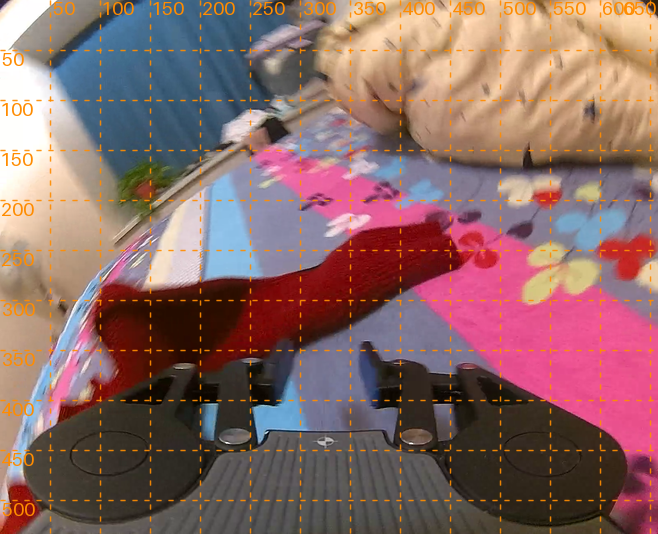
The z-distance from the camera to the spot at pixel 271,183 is 76.7 cm.
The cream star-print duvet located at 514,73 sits 24.7 cm from the camera.
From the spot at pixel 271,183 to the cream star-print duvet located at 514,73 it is 63.0 cm.
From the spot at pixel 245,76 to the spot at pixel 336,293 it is 231.6 cm.
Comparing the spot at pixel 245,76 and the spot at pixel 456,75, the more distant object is the spot at pixel 245,76.
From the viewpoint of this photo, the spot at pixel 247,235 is 55.8 cm away.
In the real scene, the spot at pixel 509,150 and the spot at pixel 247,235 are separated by 45.4 cm, point to point.
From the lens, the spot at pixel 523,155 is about 29.6 cm away.
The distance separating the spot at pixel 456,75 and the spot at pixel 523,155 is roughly 12.9 cm.
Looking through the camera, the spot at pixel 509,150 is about 30.4 cm away.
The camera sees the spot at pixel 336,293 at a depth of 27.2 cm.
